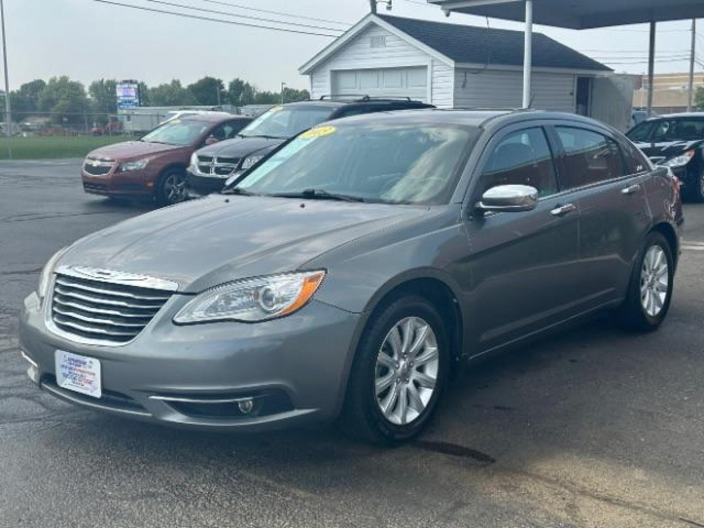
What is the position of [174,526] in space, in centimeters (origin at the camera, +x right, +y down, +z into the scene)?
(-70, 103, 351)

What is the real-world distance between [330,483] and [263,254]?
106 cm

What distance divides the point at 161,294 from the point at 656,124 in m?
13.6

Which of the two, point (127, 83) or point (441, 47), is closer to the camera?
point (441, 47)

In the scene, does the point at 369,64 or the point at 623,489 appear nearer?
the point at 623,489

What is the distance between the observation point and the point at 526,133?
17.8ft

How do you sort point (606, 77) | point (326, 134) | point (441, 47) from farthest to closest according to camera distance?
point (606, 77) → point (441, 47) → point (326, 134)

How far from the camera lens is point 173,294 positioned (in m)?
3.87

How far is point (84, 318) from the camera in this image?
4.05 meters

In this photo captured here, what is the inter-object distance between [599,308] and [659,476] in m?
2.03

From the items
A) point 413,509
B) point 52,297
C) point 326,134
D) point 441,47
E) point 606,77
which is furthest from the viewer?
point 606,77

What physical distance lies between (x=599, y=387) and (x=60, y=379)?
119 inches

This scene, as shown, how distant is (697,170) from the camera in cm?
1479

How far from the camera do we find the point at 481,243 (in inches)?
186

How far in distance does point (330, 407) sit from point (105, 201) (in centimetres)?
1254

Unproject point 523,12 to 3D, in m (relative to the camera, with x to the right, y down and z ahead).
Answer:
(4.19, -6.14, 21.75)

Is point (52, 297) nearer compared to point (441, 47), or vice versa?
point (52, 297)

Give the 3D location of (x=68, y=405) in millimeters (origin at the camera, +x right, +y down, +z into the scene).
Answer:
(-1558, 774, 4879)

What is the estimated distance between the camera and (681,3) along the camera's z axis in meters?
20.4

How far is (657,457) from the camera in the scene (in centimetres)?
420

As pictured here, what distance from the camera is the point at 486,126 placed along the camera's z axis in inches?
203

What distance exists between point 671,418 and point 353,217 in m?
2.00

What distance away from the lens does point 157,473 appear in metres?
4.00
